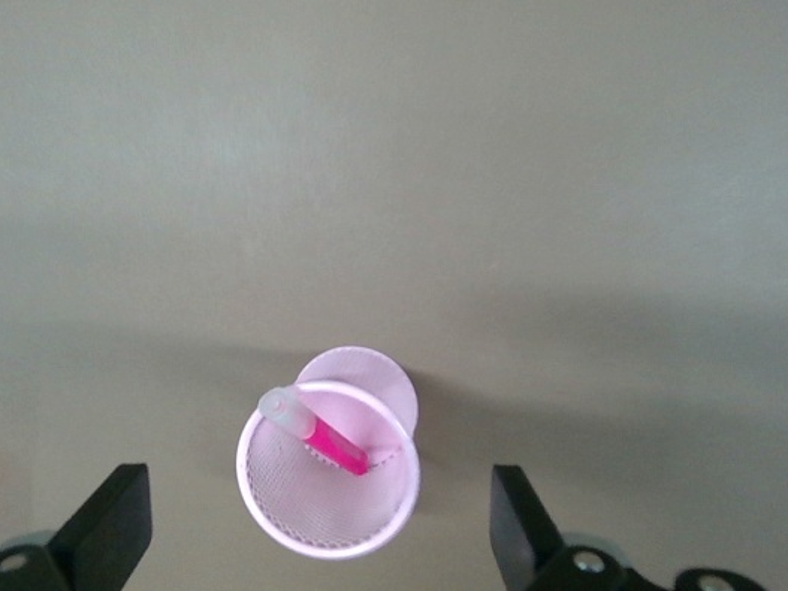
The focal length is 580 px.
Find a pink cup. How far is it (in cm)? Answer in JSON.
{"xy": [329, 470], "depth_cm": 35.9}
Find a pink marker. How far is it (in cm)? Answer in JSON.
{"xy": [316, 433], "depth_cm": 31.4}
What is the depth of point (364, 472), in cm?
34.8
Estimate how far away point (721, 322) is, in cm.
33.6
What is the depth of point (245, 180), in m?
0.369
